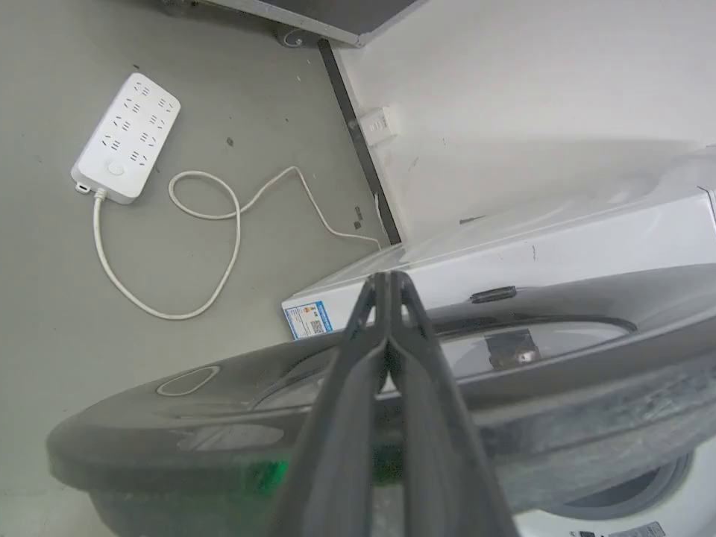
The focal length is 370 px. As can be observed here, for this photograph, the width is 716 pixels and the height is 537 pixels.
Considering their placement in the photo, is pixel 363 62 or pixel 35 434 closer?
pixel 35 434

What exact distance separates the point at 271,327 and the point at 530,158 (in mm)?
797

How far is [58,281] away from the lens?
54.7cm

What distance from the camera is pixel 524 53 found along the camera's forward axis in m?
0.894

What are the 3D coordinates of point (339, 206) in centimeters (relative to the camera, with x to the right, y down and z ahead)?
(-5.3, -18.1, 107.2)

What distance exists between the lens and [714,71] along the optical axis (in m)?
0.685

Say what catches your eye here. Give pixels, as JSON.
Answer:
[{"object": "washing machine door", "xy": [628, 336]}]

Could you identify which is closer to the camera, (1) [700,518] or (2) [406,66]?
(1) [700,518]

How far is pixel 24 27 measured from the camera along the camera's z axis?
0.576 metres

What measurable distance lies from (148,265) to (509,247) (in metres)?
0.582

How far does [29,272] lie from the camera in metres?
0.523

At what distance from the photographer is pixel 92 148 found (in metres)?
0.593

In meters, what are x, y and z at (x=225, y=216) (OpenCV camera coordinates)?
(-0.272, -0.107, 0.778)

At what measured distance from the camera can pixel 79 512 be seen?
502mm

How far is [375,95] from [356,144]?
16.5cm

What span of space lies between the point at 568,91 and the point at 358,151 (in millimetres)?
643

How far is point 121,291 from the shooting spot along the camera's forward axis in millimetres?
604
